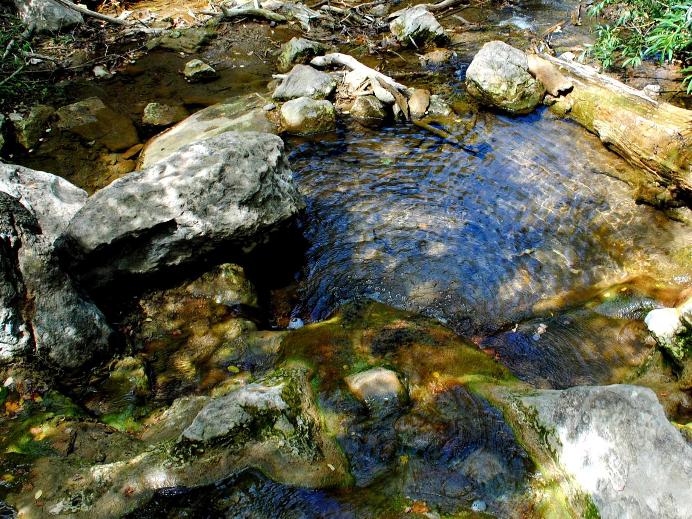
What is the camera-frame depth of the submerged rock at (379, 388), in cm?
280.7
